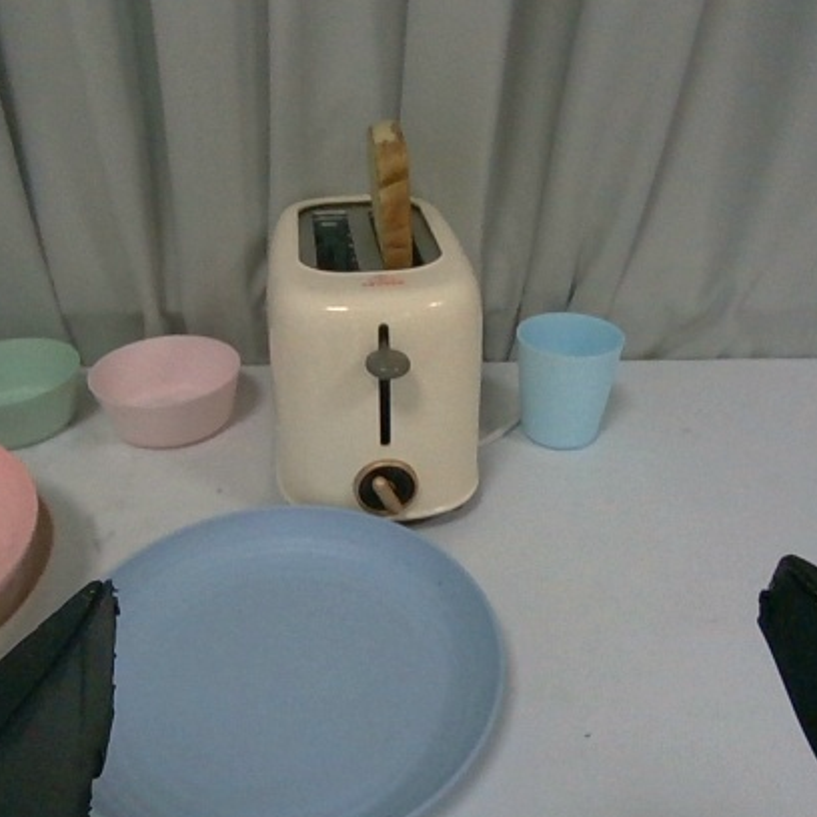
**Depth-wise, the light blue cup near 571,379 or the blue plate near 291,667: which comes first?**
The blue plate is the nearer one.

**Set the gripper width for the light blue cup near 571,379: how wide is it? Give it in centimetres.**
6.6 centimetres

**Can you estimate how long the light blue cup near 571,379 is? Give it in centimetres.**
About 10.5 centimetres.

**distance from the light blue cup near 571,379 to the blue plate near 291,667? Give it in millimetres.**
The distance is about 283 millimetres.

